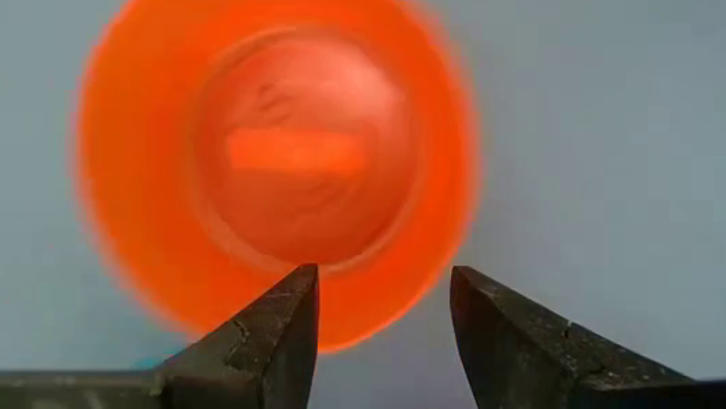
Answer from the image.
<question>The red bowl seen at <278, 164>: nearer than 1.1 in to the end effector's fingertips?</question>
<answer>No.</answer>
